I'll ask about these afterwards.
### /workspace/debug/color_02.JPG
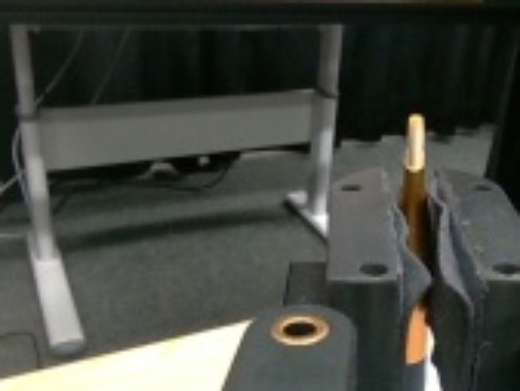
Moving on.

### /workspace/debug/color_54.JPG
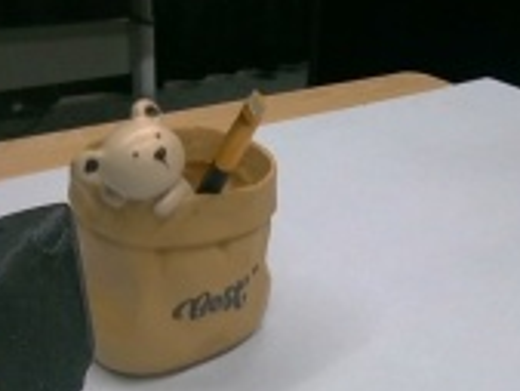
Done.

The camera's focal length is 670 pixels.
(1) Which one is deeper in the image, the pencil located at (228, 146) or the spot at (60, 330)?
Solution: the pencil located at (228, 146)
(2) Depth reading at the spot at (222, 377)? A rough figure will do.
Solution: 0.3 metres
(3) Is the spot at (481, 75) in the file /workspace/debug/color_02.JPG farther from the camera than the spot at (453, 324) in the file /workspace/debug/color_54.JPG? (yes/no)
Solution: yes
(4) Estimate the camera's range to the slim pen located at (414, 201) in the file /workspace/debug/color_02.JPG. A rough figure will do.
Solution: 0.1 metres
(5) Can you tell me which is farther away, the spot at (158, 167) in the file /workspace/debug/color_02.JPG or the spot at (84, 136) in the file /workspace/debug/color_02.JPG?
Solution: the spot at (158, 167) in the file /workspace/debug/color_02.JPG
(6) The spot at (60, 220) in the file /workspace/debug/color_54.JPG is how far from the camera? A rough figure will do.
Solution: 0.1 metres
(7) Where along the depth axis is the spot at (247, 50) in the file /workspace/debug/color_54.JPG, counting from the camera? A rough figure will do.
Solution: 2.8 metres
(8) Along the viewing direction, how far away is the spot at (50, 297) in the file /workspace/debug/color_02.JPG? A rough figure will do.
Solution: 1.6 metres
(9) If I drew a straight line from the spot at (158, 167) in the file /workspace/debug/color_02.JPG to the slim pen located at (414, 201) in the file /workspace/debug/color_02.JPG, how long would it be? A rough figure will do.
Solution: 2.2 metres
